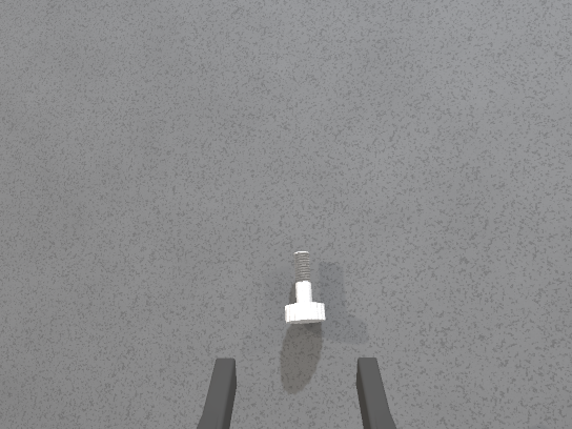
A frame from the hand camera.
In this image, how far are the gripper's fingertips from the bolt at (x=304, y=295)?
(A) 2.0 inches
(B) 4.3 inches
A
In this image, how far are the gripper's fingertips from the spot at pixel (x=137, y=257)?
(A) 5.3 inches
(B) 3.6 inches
A
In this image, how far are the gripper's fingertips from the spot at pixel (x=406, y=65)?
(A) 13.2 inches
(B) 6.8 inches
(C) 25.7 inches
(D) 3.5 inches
B
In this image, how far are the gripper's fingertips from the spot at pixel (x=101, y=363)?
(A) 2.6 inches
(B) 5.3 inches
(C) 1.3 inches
B
